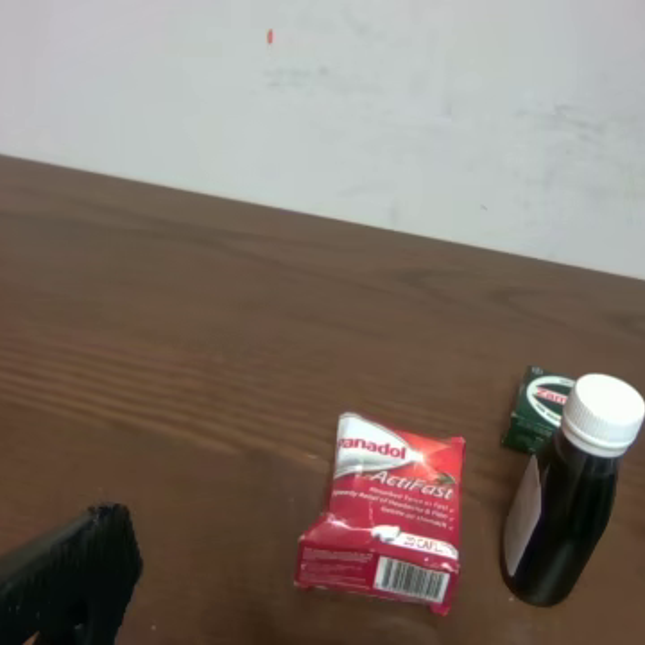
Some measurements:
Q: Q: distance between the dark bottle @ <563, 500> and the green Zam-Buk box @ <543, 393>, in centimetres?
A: 13.6cm
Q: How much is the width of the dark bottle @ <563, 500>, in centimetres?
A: 4.0cm
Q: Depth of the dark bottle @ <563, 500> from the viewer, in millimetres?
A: 240mm
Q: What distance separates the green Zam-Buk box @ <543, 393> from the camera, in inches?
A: 14.6in
